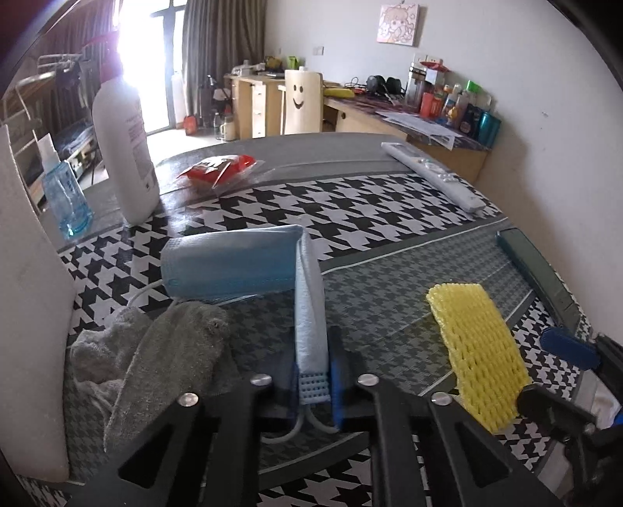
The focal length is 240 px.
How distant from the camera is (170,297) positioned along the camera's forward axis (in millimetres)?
146

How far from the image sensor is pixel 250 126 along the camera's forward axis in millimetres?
2074

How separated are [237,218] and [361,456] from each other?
0.667 ft

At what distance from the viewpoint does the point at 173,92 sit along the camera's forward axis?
2235mm

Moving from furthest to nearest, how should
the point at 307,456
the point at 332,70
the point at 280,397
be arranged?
1. the point at 332,70
2. the point at 307,456
3. the point at 280,397

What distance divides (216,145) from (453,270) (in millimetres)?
366

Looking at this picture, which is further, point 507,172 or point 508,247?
point 507,172

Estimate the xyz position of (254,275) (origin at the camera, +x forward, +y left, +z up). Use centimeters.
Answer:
(13.2, 3.3, -0.2)

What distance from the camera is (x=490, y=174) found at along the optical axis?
0.764 metres

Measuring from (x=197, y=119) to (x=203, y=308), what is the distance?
3437 mm

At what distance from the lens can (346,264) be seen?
18.1 centimetres

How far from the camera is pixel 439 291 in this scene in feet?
0.497

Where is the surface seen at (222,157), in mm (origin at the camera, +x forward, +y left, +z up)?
(234, 102, 128)

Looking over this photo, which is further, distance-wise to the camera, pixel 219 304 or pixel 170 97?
pixel 170 97

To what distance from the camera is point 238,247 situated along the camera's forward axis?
0.125m

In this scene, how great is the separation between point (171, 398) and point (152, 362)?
2.0cm

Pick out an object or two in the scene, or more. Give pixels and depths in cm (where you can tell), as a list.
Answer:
- red packet (218, 172): 21.4 cm
- white pump bottle (125, 148): 13.5 cm
- grey cloth (156, 351): 9.3 cm
- light blue face mask (241, 265): 12.8 cm
- blue spray bottle (66, 199)
- net (477, 351)

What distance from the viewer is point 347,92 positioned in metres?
0.750
